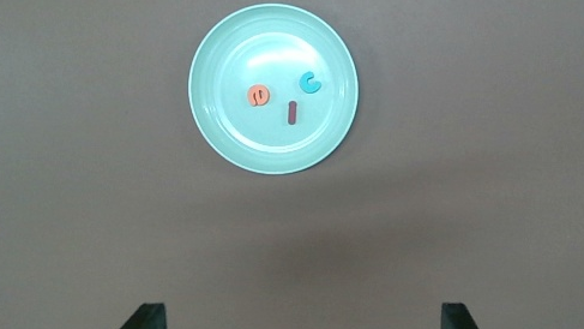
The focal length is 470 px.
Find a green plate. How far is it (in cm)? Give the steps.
Pixel: (234, 132)
Edge pixels: (188, 89), (359, 89)
Span in the image = 359 − 188 = 171 px
Actual span ≈ 19.9 cm
Distance = focal length × actual span ÷ span in the image = 470 × 19.9 ÷ 171 = 54.7 cm
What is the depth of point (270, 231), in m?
0.582
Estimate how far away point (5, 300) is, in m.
0.593
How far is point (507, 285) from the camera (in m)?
0.589
